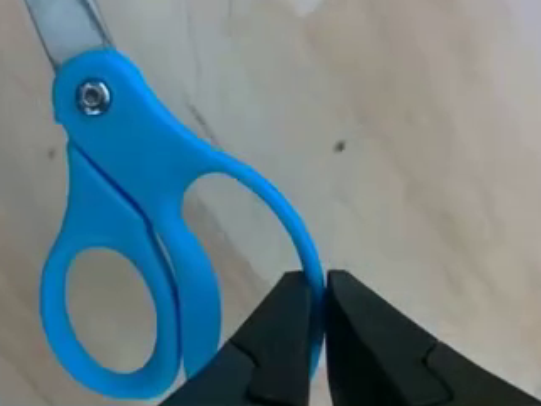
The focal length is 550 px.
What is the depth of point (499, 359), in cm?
14.4
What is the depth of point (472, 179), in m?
0.141
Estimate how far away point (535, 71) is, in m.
0.139
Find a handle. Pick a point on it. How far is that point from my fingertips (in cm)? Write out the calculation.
Where the fingertips would meet: pixel (330, 302), depth ≈ 10.9 cm
Handle: pixel (103, 223), depth ≈ 11.3 cm
Forward = object depth - fingertip depth = 11.3 - 10.9 = 0.4 cm
Right of the fingertips ≈ -4.6 cm
Down from the fingertips ≈ -1.6 cm
Total distance = √(forward² + right² + down²) = √(0.4² + (-4.6)² + (-1.6)²) = 4.9 cm
